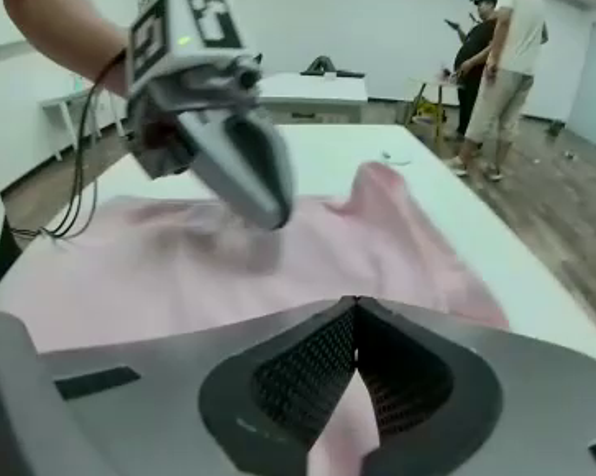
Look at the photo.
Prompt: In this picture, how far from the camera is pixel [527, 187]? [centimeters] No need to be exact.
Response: 158 cm.

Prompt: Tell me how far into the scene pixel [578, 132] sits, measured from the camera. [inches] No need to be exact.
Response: 103 in.

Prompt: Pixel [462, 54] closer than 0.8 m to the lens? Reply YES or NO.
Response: NO.

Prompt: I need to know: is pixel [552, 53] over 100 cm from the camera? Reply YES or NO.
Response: YES.

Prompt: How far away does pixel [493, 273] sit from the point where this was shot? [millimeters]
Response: 261 mm.

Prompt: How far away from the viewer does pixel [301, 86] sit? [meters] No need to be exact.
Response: 1.21 m.

